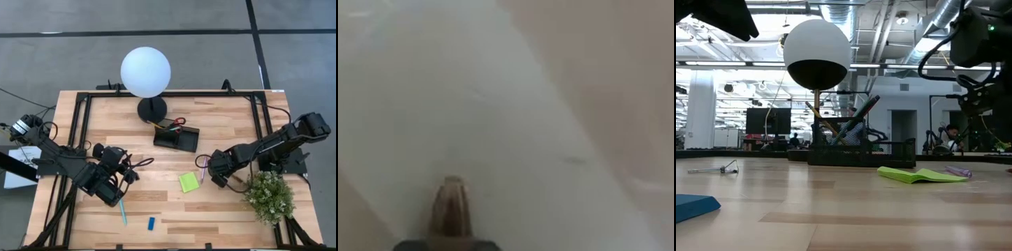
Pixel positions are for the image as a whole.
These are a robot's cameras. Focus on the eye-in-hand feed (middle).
The vector from the thin brown pencil at (448, 205) to the spot at pixel (450, 119) has a length of 1.6 centimetres.
The estimated depth of the thin brown pencil at (448, 205) from the camera is 9.3 centimetres.
The real-world distance between the spot at pixel (537, 62) and the spot at pixel (428, 88) is approximately 2.0 centimetres.
